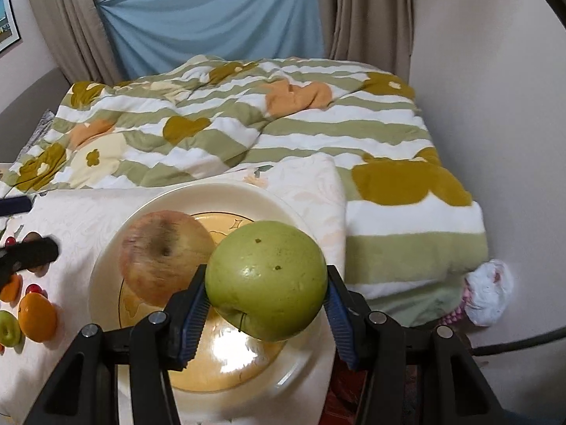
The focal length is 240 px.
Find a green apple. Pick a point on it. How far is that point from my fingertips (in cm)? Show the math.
Where the fingertips would meet: pixel (267, 277), depth ≈ 12.9 cm
Green apple: pixel (267, 280), depth ≈ 8.7 cm
Ahead = object depth − fingertip depth = 8.7 − 12.9 = -4.2 cm
Right of the fingertips ≈ 0.0 cm
Down from the fingertips ≈ -1.1 cm
Distance = √(ahead² + right² + down²) = √((-4.2)² + 0.0² + (-1.1)²) = 4.3 cm
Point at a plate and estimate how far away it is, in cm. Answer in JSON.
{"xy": [226, 194], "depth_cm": 21.9}
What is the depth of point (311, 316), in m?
0.092
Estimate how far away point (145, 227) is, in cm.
14.8
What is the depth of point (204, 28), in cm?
106.4
